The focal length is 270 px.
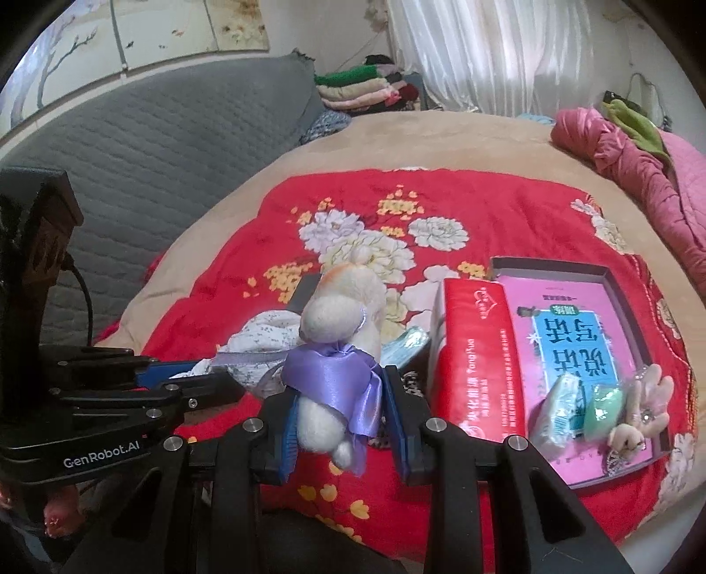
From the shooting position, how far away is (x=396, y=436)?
7.7 centimetres

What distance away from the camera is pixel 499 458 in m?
0.062

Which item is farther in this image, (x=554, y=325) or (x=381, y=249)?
(x=381, y=249)

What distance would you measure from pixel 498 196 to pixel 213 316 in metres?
0.608

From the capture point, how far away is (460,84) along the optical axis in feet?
5.756

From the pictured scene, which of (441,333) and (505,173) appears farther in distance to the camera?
(505,173)

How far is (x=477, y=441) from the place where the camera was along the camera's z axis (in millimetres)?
70

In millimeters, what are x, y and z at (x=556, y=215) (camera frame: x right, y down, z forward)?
(415, -172, 404)

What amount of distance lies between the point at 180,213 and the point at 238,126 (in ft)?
1.565

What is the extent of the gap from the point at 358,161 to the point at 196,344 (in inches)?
28.02

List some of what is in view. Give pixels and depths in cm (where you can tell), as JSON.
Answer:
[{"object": "cloth", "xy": [264, 335], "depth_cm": 14.4}, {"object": "cream plush bear", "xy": [344, 309], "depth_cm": 10.4}, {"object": "pink-lined tray", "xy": [599, 313]}, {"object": "purple ribbon", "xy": [335, 375], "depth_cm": 9.4}, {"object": "red tissue pack", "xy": [481, 353], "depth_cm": 19.2}, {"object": "plush charm", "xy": [640, 419]}]

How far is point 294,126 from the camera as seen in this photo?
1190mm

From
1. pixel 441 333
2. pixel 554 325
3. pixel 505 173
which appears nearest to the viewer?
pixel 441 333

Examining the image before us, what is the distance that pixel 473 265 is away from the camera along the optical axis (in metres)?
0.380

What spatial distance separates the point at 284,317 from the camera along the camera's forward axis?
16.2cm

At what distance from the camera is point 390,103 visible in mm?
1479

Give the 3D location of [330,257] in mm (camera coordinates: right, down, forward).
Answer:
(-29, -76, 463)

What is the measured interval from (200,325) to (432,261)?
0.379 m
